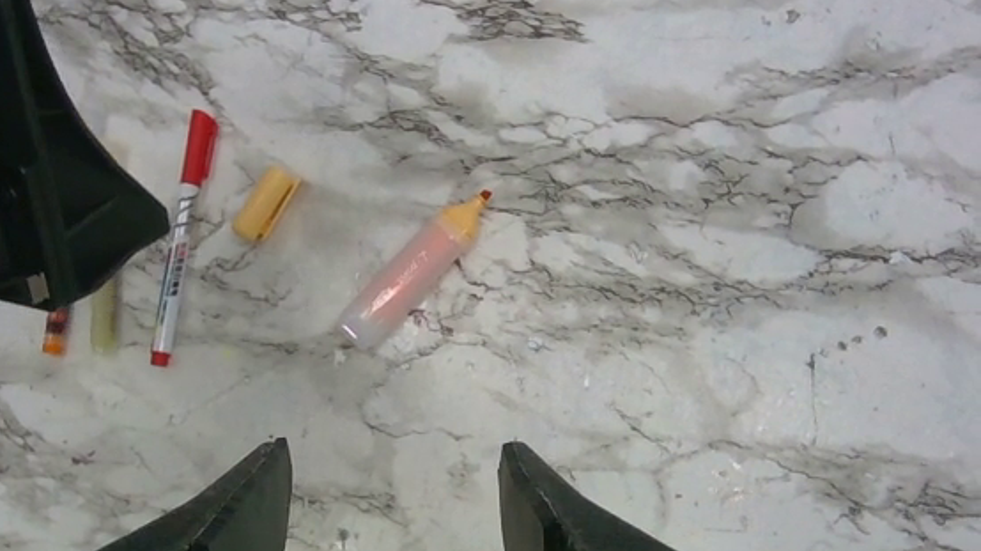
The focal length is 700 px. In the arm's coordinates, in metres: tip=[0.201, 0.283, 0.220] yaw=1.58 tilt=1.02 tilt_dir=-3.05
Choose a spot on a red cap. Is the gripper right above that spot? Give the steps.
Red cap: pixel (204, 126)
Where the gripper would land: (469, 465)
Error right in the image ≈ -0.137 m
Error up in the image ≈ 0.185 m
Image right, in the arm's axes = (cos(yaw), sin(yaw)) = (cos(1.58), sin(1.58)) = (-0.009, 1.000)
Image up, in the arm's axes = (-sin(yaw), cos(yaw)) = (-1.000, -0.009)
Move = error right × image right + error up × image up = -0.137 × (-0.009, 1.000) + 0.185 × (-1.000, -0.009) = (-0.184, -0.139) m
Goal = tip + move = (0.201, 0.283) + (-0.184, -0.139) = (0.017, 0.144) m
Length of the move = √((-0.184)² + (-0.139)²) = 0.231 m
Lined up (within 0.02 m)? 0.231 ≥ 0.02, so no
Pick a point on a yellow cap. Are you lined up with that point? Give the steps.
Yellow cap: pixel (270, 195)
Where the gripper would land: (469, 465)
Error right in the image ≈ -0.097 m
Error up in the image ≈ 0.140 m
Image right, in the arm's axes = (cos(yaw), sin(yaw)) = (cos(1.58), sin(1.58)) = (-0.009, 1.000)
Image up, in the arm's axes = (-sin(yaw), cos(yaw)) = (-1.000, -0.009)
Move = error right × image right + error up × image up = -0.097 × (-0.009, 1.000) + 0.140 × (-1.000, -0.009) = (-0.139, -0.098) m
Goal = tip + move = (0.201, 0.283) + (-0.139, -0.098) = (0.062, 0.185) m
Length of the move = √((-0.139)² + (-0.098)²) = 0.170 m
Lined up (within 0.02 m)? 0.170 ≥ 0.02, so no
